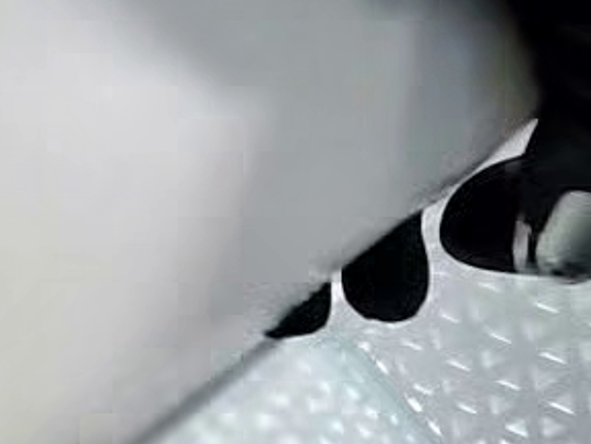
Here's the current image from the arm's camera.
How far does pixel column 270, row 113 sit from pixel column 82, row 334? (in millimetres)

35

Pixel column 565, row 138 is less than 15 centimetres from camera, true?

Yes

